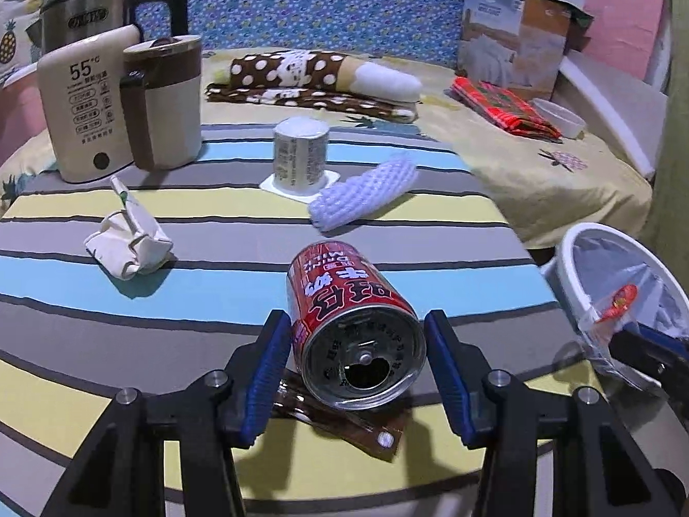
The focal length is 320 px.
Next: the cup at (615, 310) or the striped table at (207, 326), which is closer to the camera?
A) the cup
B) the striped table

A)

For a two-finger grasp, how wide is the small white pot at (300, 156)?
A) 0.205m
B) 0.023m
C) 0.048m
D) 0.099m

C)

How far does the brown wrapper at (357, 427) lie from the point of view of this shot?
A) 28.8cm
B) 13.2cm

B)

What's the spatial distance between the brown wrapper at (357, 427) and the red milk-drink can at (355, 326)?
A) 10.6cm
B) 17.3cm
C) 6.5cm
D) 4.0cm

C)

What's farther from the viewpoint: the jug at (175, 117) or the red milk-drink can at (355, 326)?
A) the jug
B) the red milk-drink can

A)

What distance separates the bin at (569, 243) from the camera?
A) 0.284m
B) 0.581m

A)

